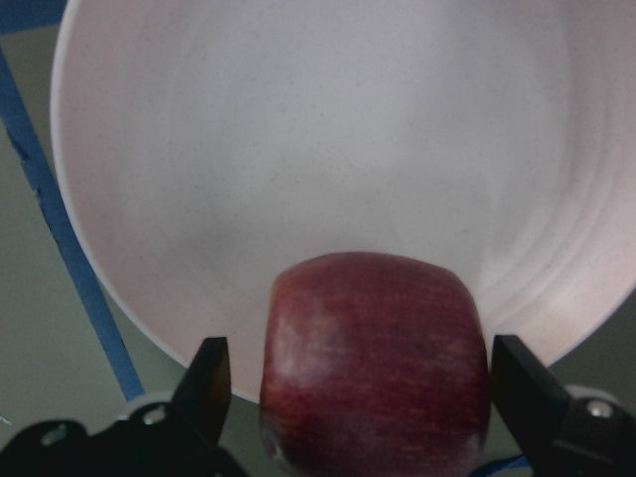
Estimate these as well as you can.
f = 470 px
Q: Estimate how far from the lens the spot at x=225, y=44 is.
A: 14.6cm
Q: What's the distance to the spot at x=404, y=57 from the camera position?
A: 15.0cm
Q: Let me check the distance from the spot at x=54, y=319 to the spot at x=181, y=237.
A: 7.6cm
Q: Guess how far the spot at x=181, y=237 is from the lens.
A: 16.8cm
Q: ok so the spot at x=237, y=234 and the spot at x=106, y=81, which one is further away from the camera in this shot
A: the spot at x=237, y=234
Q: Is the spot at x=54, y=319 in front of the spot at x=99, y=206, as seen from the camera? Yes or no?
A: no
